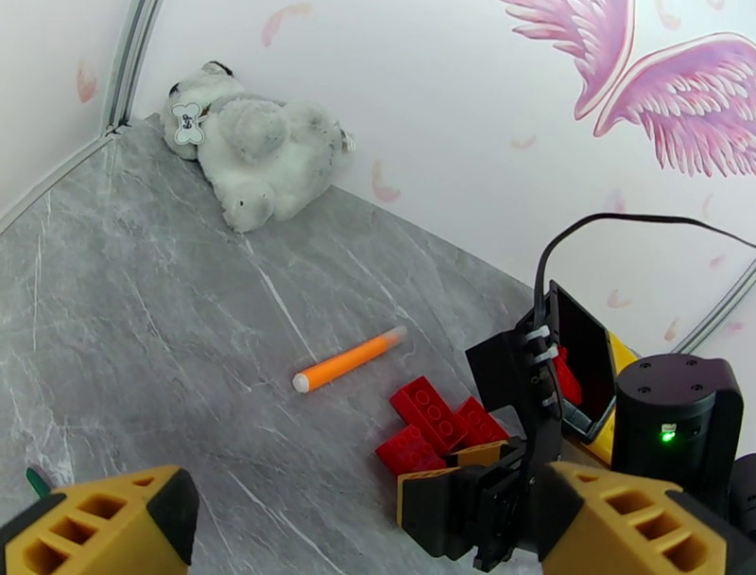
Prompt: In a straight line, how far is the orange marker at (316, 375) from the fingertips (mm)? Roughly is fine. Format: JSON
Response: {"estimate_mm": 206}

